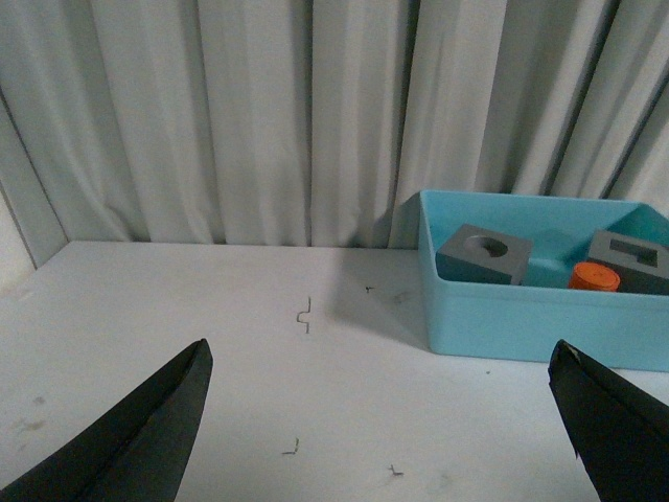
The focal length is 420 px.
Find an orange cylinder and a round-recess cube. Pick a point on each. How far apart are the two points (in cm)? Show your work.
Orange cylinder: pixel (595, 276), depth ≈ 45.5 cm
Round-recess cube: pixel (483, 254), depth ≈ 49.1 cm
Offset in the image plane ≈ 11.4 cm
Depth offset = 49.1 - 45.5 = 3.6 cm
Straight-line distance = √(offset in the image plane² + depth offset²) = √(11.4² + 3.6²) = 12.0 cm
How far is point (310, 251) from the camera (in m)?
0.647
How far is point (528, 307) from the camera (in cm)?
41.0
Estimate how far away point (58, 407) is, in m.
0.400
